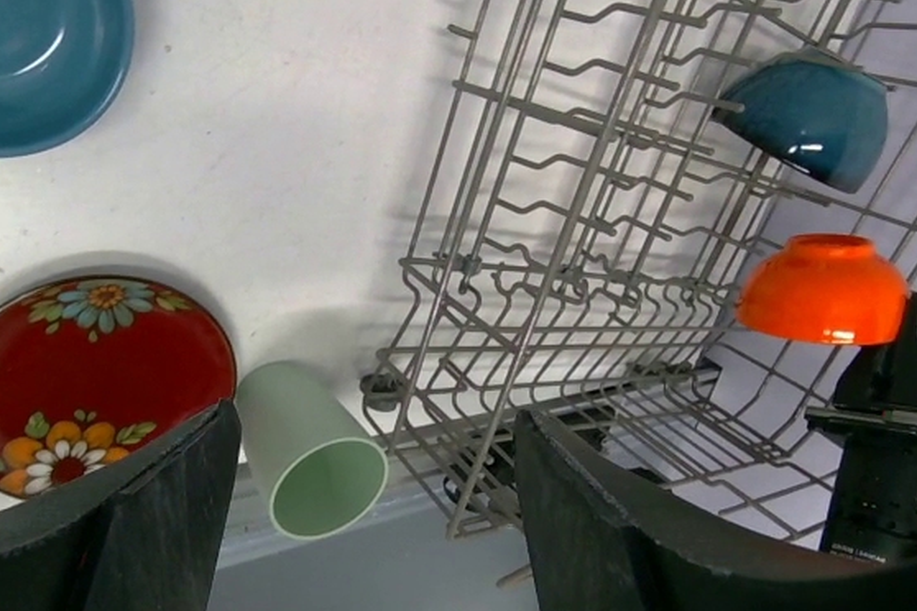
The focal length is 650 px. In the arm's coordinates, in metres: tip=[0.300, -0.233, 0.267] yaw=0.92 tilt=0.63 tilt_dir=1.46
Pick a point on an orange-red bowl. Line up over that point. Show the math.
Orange-red bowl: pixel (824, 289)
Spot straight below the gripper: (134, 149)
Offset right in the image ≈ 0.378 m
Offset up in the image ≈ -0.102 m
Image right, in the arm's axes = (cos(yaw), sin(yaw)) = (cos(0.92), sin(0.92)) = (0.606, 0.796)
Image up, in the arm's axes = (-sin(yaw), cos(yaw)) = (-0.796, 0.606)
Move = offset right × image right + offset up × image up = 0.378 × (0.606, 0.796) + (-0.102) × (-0.796, 0.606) = (0.310, 0.239) m
New position = tip + move = (0.300, -0.233) + (0.310, 0.239) = (0.610, 0.006) m
Length of the move = √(0.310² + 0.239²) = 0.391 m
Lined up to begin with (within 0.02 m)? 0.391 ≥ 0.02, so no
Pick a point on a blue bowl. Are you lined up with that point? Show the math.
Blue bowl: pixel (814, 112)
Spot straight below the gripper: (134, 149)
Offset right in the image ≈ 0.416 m
Offset up in the image ≈ -0.005 m, after correcting for the viewing angle (in raw pixels, the point is above the landing spot)
Image right, in the arm's axes = (cos(yaw), sin(yaw)) = (cos(0.92), sin(0.92)) = (0.606, 0.796)
Image up, in the arm's axes = (-sin(yaw), cos(yaw)) = (-0.796, 0.606)
Move = offset right × image right + offset up × image up = 0.416 × (0.606, 0.796) + (-0.005) × (-0.796, 0.606) = (0.256, 0.328) m
New position = tip + move = (0.300, -0.233) + (0.256, 0.328) = (0.556, 0.095) m
Length of the move = √(0.256² + 0.328²) = 0.416 m
Lined up (within 0.02 m)? 0.416 ≥ 0.02, so no
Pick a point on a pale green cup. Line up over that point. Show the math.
Pale green cup: pixel (324, 470)
Spot straight below the gripper: (134, 149)
Offset right in the image ≈ 0.068 m
Offset up in the image ≈ -0.213 m
Image right, in the arm's axes = (cos(yaw), sin(yaw)) = (cos(0.92), sin(0.92)) = (0.606, 0.796)
Image up, in the arm's axes = (-sin(yaw), cos(yaw)) = (-0.796, 0.606)
Move = offset right × image right + offset up × image up = 0.068 × (0.606, 0.796) + (-0.213) × (-0.796, 0.606) = (0.211, -0.075) m
New position = tip + move = (0.300, -0.233) + (0.211, -0.075) = (0.511, -0.308) m
Length of the move = √(0.211² + (-0.075)²) = 0.224 m
Lined up to begin with (within 0.02 m)? 0.224 ≥ 0.02, so no
